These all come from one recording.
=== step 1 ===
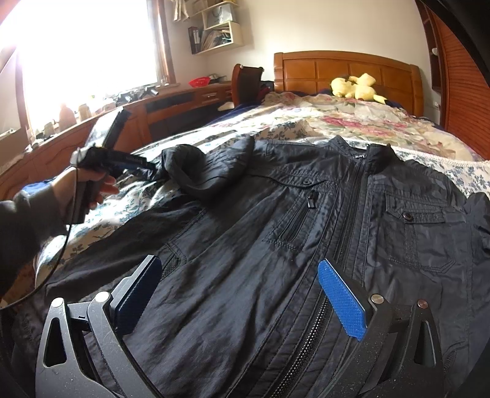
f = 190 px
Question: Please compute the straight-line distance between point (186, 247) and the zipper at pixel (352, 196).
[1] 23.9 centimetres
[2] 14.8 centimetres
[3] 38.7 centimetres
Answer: 1

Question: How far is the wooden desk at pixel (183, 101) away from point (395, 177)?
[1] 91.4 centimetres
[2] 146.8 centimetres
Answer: 2

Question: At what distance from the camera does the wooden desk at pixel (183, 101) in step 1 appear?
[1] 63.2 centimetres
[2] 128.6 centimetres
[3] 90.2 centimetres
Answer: 2

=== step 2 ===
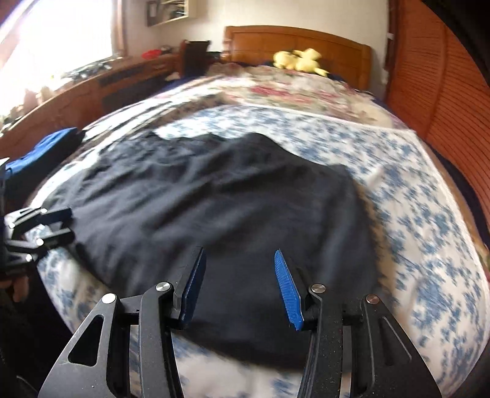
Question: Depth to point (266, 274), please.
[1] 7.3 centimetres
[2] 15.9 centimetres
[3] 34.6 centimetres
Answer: 2

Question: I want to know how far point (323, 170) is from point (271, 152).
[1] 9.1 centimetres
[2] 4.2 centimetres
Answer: 1

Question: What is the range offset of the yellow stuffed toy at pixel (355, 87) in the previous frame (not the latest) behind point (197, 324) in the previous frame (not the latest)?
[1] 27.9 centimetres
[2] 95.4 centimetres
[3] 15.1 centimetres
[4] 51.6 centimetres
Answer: 2

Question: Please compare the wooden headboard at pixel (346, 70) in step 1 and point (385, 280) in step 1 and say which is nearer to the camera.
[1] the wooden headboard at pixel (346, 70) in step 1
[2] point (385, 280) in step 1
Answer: 2

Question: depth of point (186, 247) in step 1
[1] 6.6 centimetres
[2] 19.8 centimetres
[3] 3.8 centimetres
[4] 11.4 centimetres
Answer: 2

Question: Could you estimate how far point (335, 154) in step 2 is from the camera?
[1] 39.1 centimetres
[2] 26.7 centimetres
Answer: 1

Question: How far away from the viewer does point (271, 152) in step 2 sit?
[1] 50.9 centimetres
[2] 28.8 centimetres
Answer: 2

